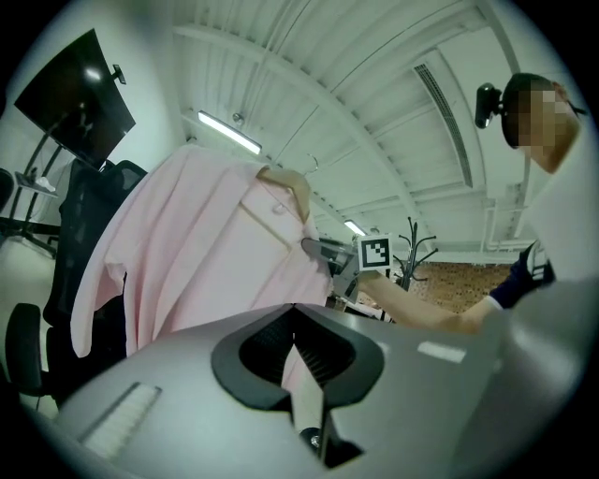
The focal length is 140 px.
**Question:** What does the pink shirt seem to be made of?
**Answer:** Woven fabric

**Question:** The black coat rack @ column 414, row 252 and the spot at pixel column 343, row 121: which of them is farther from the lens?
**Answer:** The spot at pixel column 343, row 121.

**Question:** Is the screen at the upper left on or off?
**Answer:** The screen appears to be off.

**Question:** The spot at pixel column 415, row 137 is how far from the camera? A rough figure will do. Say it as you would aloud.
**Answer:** Four feet.

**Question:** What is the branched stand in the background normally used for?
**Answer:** It is normally used for hanging coats and hats.

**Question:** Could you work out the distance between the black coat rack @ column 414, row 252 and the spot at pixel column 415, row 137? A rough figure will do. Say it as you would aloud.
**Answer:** Five feet.

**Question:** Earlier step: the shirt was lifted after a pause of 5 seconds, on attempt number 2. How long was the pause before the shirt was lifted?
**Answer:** 5 seconds

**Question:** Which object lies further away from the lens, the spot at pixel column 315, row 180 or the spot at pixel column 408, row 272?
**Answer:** The spot at pixel column 315, row 180.

